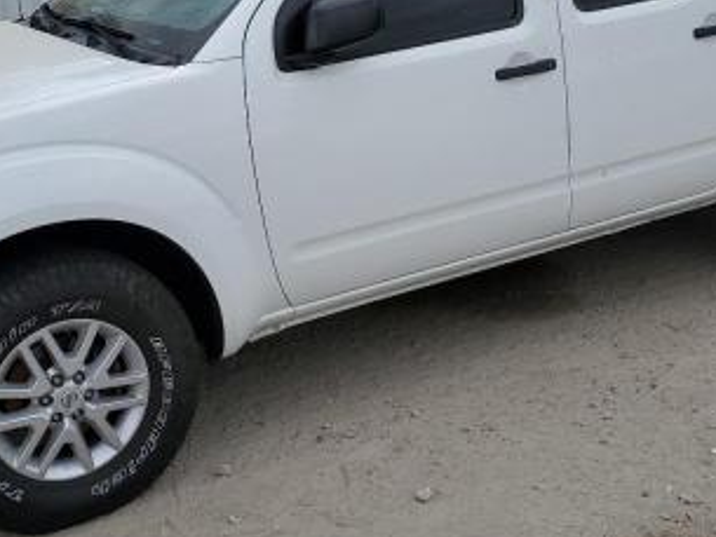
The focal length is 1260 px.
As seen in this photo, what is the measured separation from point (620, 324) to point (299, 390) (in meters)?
1.29

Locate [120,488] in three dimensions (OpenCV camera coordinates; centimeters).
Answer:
(-68, 63, 368)

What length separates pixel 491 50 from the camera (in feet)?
13.2

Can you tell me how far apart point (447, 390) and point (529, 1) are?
53.4 inches

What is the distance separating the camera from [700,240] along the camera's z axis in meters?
5.74

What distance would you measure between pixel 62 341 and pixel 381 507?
103 cm

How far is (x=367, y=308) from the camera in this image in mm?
5139

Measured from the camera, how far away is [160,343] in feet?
11.9

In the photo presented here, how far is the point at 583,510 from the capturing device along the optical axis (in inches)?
143

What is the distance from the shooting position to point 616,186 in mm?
4455

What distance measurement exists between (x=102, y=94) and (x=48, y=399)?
2.80ft

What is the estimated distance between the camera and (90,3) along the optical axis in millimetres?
4336

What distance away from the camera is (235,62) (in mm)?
3617

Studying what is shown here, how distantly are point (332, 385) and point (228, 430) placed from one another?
0.45 metres

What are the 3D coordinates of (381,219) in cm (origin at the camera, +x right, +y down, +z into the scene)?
(7, -16, 395)

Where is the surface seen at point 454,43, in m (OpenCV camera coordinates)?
(0.31, -0.72, 3.98)

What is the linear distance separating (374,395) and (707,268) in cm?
179

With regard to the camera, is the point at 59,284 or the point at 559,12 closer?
the point at 59,284

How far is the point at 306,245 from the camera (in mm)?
3842

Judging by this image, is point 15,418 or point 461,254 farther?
point 461,254

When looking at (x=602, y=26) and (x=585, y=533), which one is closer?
(x=585, y=533)
